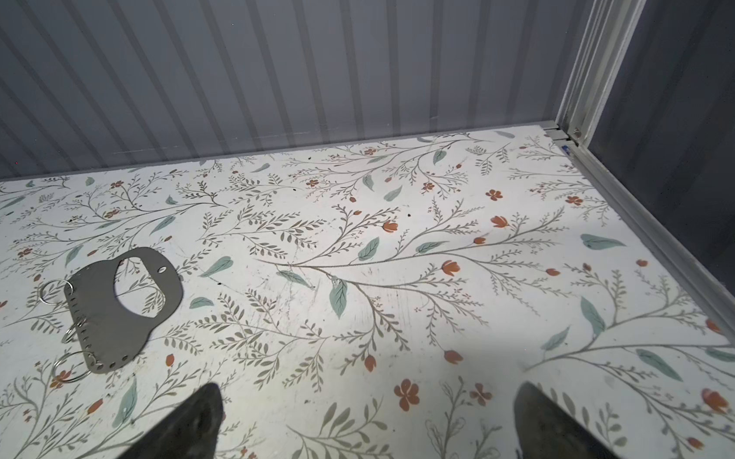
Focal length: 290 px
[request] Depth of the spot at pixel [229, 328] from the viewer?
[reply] 23.9 centimetres
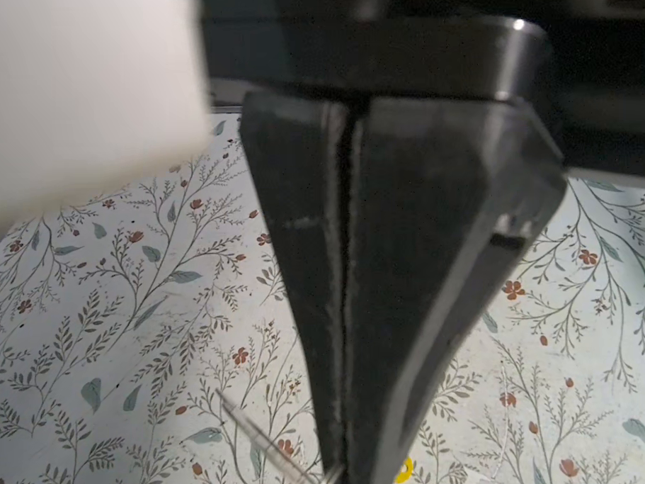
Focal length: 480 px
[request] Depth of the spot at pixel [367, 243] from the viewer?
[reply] 7.3 centimetres
